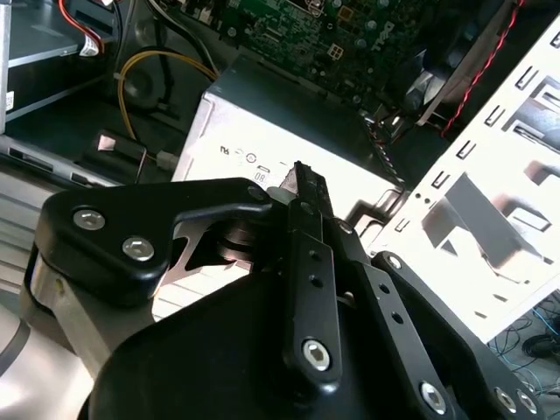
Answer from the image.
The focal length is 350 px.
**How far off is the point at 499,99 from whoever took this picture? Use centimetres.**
17.9 cm

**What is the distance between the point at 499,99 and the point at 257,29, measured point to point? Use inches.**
8.3 in

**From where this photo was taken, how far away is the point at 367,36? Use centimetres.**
30.4 cm

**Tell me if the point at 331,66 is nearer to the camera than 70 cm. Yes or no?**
yes

